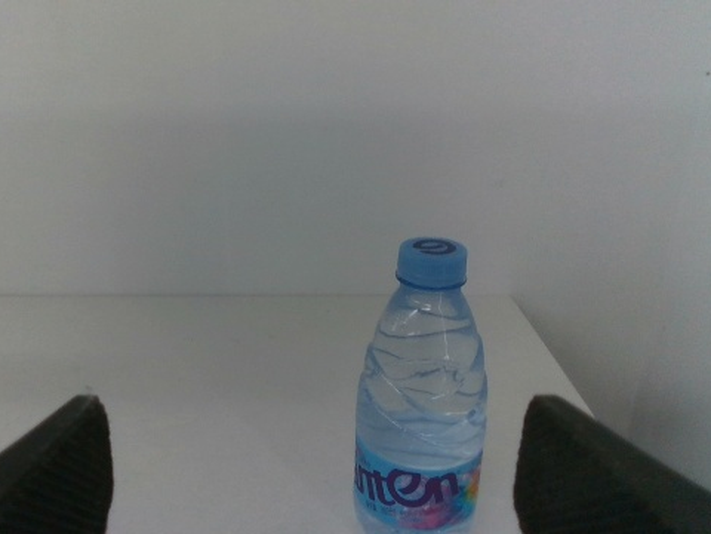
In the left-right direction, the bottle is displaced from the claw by 59 millimetres right.
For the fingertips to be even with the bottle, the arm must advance 170 millimetres.
